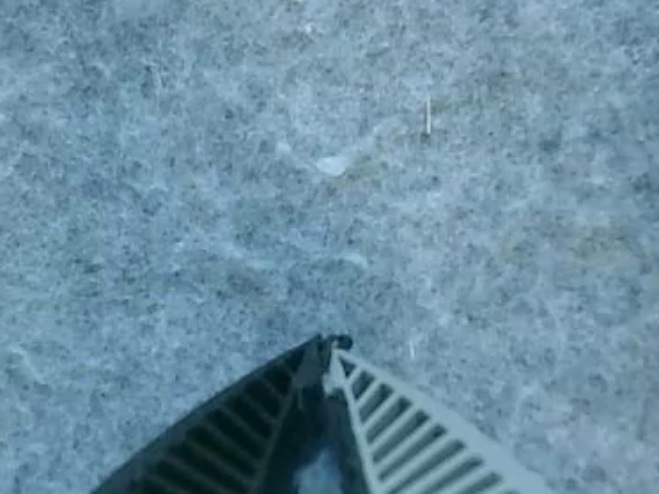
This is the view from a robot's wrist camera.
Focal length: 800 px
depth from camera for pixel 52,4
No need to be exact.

Roughly 155 mm from the viewpoint.

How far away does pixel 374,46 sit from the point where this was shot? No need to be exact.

It's roughly 139 mm from the lens.

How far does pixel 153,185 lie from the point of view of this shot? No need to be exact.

Somewhere near 147 mm.

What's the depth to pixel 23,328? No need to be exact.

Looks like 148 mm.

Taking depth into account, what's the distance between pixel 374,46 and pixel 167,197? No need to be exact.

It's about 46 mm.

